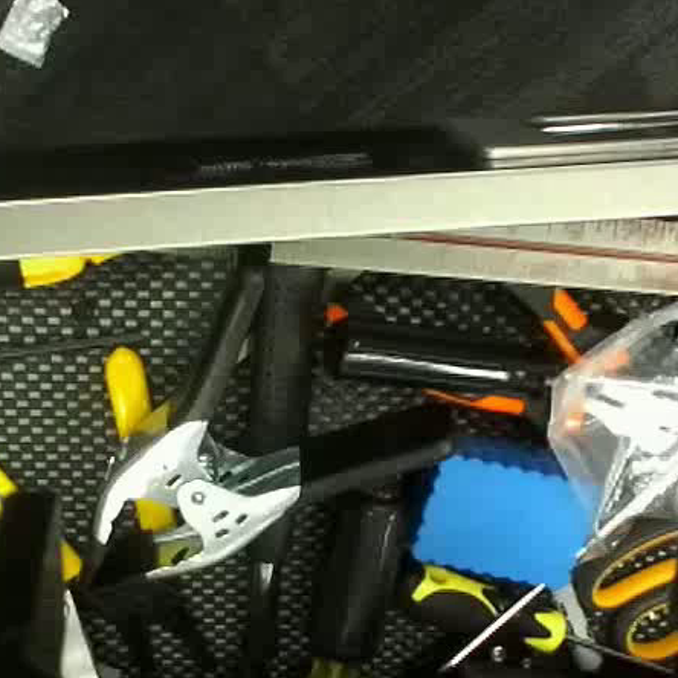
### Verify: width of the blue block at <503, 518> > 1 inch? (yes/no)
yes

